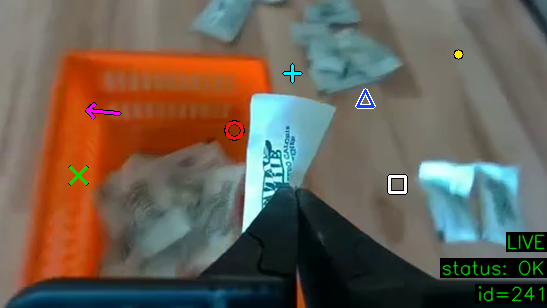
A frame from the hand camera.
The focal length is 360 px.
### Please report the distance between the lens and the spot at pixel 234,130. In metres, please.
0.250 m

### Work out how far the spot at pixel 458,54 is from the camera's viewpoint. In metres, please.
0.346 m

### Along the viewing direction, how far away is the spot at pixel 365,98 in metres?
0.295 m

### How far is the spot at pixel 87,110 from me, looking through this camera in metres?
0.206 m

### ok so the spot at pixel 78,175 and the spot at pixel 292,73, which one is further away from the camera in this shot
the spot at pixel 292,73

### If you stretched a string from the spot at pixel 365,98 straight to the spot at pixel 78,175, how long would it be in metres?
0.217 m

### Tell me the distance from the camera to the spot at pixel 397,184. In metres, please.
0.263 m

